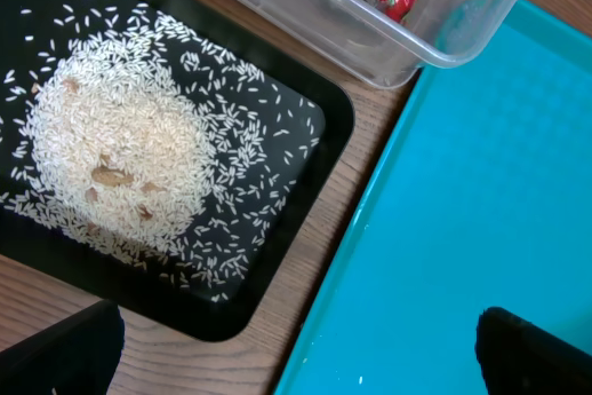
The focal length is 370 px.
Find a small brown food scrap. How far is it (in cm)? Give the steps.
Position in the image: (109, 176)
Edge pixels: (91, 172), (130, 181)
Apparent size = √((130 - 91)² + (181 - 172)²) = 40 px
Real size ≈ 2.6 cm
Distance = focal length · real size / apparent size = 370 · 2.6 / 40 = 24.1 cm
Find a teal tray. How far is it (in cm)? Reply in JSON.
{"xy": [510, 218], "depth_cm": 30.1}
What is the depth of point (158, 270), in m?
0.266
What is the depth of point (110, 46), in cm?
24.3
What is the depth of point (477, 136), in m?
0.288
